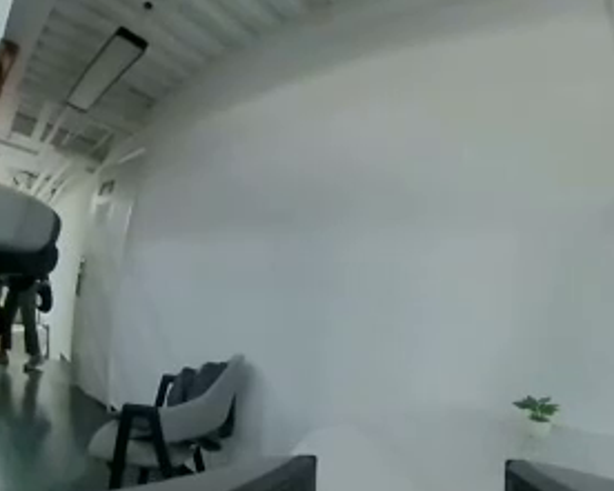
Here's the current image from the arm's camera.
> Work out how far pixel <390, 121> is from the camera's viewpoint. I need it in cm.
113cm.
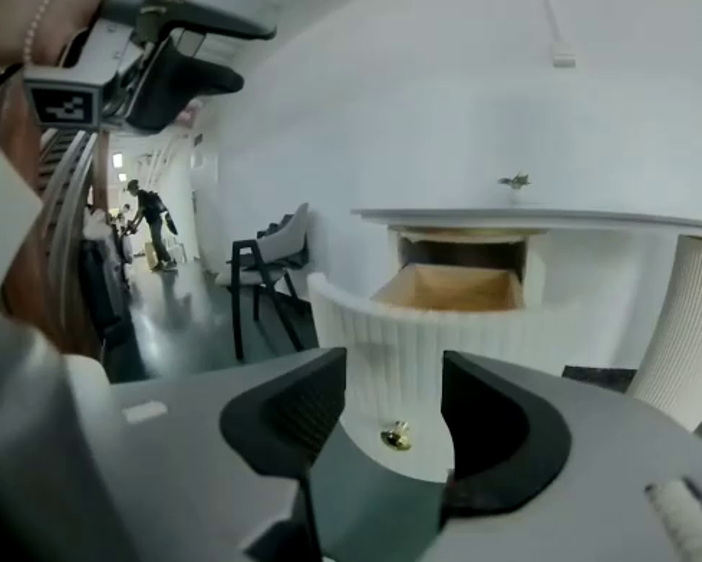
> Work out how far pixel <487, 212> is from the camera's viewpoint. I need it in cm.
22cm.
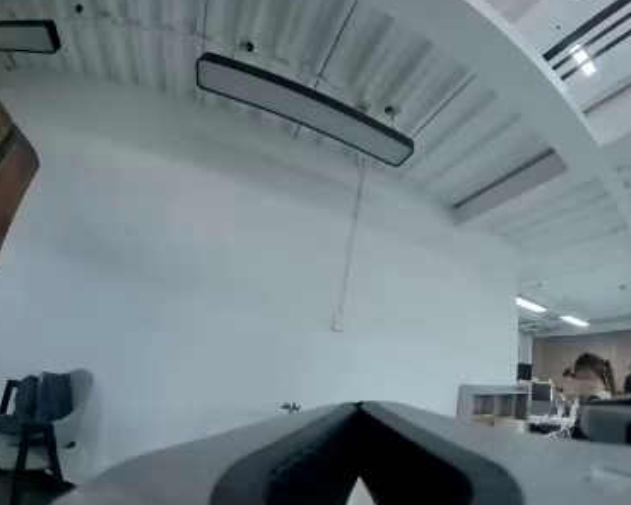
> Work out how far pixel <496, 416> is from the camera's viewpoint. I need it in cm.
151cm.
